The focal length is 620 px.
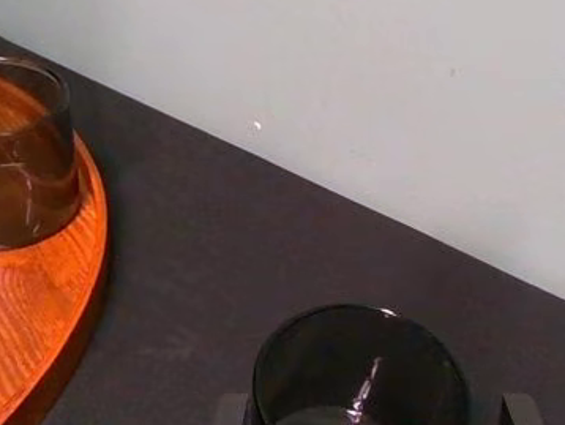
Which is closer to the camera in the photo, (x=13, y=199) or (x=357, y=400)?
(x=357, y=400)

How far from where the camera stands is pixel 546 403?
255mm

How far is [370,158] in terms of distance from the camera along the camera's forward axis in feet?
1.107

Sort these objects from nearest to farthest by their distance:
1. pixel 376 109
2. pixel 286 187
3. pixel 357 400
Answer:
pixel 357 400 < pixel 376 109 < pixel 286 187

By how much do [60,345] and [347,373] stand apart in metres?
0.106

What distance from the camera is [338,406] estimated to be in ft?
0.788

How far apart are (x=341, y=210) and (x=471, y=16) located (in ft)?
0.412

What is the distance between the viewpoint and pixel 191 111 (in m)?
0.394

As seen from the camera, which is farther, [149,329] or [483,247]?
[483,247]

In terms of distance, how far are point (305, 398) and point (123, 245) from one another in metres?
0.123

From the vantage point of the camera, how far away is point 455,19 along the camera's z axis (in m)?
0.275

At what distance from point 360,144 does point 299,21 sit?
0.234 ft

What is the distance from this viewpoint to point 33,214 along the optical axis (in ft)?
0.936

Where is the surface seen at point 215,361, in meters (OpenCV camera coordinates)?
(-0.027, 0.061, 0.257)

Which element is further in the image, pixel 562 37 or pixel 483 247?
pixel 483 247

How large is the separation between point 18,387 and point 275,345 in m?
0.098

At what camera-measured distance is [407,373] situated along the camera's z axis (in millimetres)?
217

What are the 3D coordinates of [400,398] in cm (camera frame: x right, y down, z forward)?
(4.3, 6.8, 22.3)

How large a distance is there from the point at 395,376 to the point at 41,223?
171mm

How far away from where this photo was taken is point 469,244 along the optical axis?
327 millimetres

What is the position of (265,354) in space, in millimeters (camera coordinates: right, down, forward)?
(-5, 46, 200)

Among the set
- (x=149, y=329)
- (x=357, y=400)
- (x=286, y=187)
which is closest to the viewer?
(x=357, y=400)

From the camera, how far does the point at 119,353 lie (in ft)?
0.840
